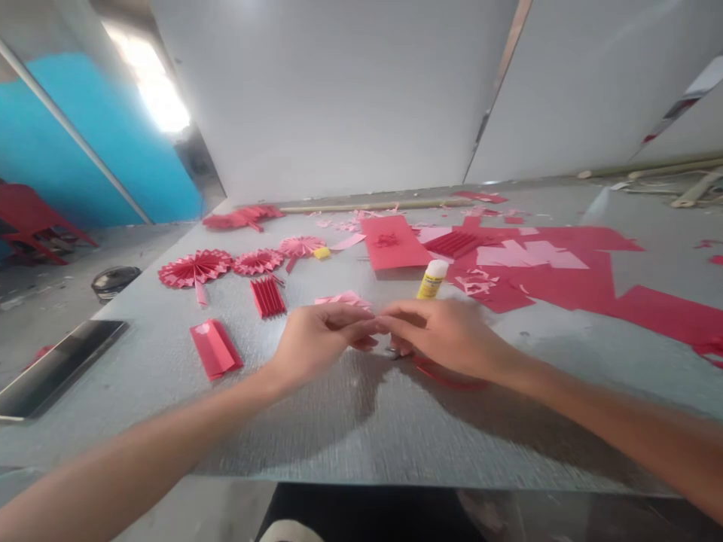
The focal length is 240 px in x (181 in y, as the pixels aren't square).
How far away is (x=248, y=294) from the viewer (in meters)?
0.390

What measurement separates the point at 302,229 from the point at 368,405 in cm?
51.3

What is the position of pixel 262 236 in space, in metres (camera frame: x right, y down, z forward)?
(-0.250, -0.115, 0.571)

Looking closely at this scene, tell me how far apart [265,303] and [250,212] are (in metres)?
0.505

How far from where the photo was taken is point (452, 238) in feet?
1.808

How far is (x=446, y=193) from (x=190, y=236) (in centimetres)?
79.2

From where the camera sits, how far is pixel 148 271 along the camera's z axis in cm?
45.0

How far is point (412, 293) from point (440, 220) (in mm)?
347

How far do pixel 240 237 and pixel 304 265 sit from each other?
242 mm

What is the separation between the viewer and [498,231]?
591 millimetres

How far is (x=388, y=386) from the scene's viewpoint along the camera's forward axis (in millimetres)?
270

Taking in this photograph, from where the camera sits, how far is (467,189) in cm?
85.9

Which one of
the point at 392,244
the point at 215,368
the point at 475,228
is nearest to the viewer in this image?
the point at 215,368

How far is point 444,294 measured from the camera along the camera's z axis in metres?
0.405

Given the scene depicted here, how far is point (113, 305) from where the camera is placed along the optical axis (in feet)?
1.193

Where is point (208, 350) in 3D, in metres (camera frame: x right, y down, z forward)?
(-0.197, 0.138, 0.278)

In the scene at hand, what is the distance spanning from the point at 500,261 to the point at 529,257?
0.056m

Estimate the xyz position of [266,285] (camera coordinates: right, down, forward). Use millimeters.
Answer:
(-167, 33, 398)

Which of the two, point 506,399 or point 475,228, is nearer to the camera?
point 506,399

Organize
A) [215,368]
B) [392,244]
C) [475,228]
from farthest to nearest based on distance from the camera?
[475,228] > [392,244] > [215,368]

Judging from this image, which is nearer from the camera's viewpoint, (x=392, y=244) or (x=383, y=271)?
(x=383, y=271)

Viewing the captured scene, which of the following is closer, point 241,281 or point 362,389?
point 362,389

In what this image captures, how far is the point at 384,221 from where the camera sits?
63.4 cm
